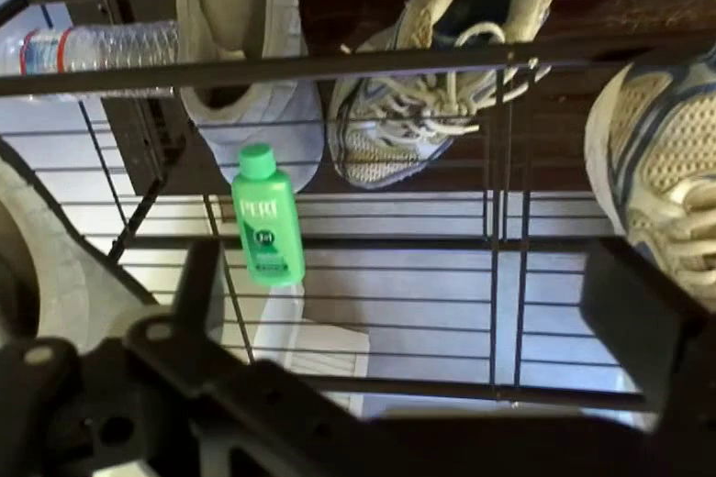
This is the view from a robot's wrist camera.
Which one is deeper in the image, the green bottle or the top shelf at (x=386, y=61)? the green bottle
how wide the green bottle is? about 1.5 inches
